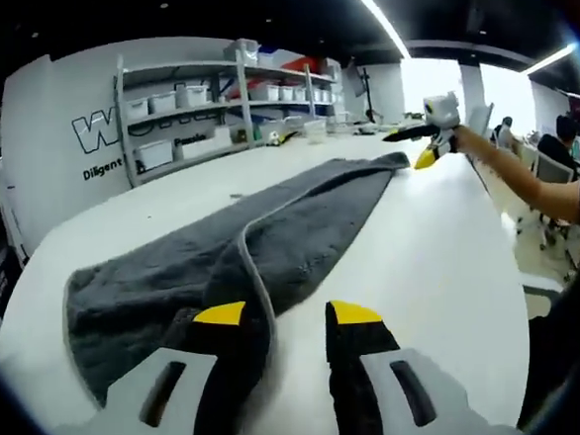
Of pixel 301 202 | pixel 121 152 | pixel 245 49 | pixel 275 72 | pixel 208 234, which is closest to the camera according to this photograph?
pixel 208 234

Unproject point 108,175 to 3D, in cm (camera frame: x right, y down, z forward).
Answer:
(-212.3, -47.5, 173.5)

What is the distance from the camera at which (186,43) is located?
196.0 cm

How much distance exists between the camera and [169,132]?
2.241 m

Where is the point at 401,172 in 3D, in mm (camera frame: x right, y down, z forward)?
(271, -107, 452)

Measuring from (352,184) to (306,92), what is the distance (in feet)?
12.026

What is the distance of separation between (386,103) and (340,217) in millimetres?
6071

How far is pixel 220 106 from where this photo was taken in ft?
6.909

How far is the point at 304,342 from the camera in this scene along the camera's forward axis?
0.124 m

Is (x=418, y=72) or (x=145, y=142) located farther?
(x=418, y=72)

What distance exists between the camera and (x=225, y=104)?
216.5cm

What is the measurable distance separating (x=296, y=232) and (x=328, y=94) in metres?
4.486

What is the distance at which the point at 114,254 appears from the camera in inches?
9.86

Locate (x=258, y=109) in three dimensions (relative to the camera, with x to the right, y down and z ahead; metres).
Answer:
(-0.536, -1.874, 3.275)

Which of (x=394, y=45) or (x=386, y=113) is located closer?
(x=394, y=45)

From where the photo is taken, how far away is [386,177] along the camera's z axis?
39.1 cm

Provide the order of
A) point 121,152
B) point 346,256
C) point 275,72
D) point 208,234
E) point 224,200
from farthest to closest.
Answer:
point 275,72 → point 121,152 → point 224,200 → point 208,234 → point 346,256

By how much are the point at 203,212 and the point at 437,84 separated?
239.83 inches

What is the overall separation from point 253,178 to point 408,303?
1.577ft

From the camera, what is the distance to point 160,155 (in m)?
1.922

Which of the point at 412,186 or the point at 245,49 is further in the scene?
the point at 245,49

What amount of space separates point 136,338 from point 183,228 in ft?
0.698

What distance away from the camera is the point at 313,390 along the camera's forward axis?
9.1 cm
